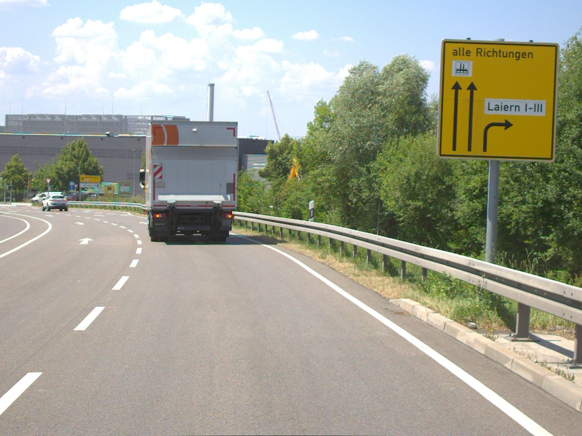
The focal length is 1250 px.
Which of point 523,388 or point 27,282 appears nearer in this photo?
point 523,388

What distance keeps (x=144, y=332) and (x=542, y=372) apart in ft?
16.7

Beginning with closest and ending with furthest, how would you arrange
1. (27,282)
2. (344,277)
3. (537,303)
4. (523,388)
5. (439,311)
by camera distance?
1. (523,388)
2. (537,303)
3. (439,311)
4. (27,282)
5. (344,277)

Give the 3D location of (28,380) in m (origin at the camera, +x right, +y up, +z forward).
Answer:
(-2.11, -1.30, 10.01)

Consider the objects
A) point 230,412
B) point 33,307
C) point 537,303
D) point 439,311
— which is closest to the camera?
point 230,412

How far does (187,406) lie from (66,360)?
106 inches

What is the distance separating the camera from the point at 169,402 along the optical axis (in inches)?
361

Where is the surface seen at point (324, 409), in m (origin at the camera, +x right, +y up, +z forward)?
(0.24, -1.36, 8.91)

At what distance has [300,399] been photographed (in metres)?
9.22

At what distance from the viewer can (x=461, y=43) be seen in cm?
2112

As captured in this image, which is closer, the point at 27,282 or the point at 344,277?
the point at 27,282

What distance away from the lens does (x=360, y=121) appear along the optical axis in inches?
2671

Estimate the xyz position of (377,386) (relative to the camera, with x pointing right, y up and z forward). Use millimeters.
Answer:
(680, -1320, 9835)

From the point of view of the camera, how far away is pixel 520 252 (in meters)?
49.0

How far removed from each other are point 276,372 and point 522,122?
11734 mm

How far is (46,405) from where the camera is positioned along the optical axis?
8898 mm

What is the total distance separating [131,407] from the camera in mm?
8853

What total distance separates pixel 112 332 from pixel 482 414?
5.77 meters

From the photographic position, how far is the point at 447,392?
9.55m

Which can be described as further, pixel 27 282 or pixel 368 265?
pixel 368 265

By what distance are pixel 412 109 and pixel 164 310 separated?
52953mm

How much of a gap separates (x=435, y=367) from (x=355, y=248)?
17.8 metres

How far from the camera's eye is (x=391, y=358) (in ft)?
38.3
